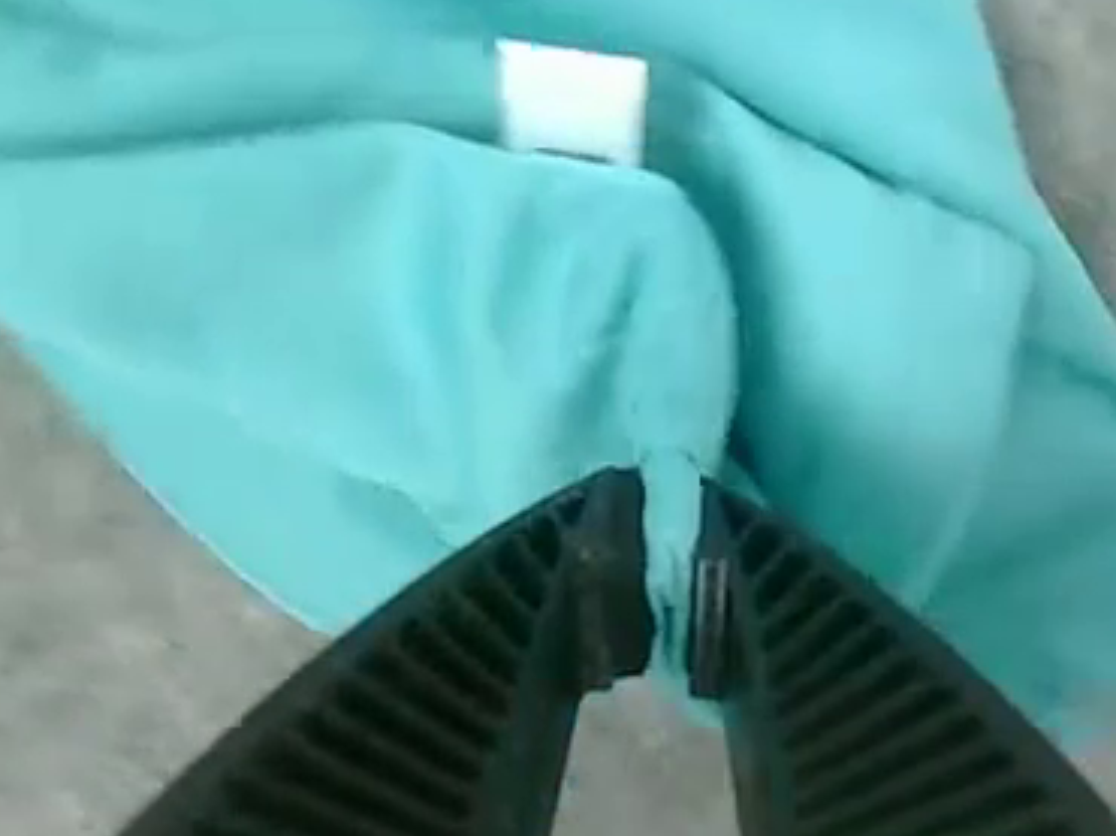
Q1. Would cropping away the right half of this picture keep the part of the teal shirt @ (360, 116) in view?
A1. Yes

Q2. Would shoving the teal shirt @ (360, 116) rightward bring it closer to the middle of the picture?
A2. Yes

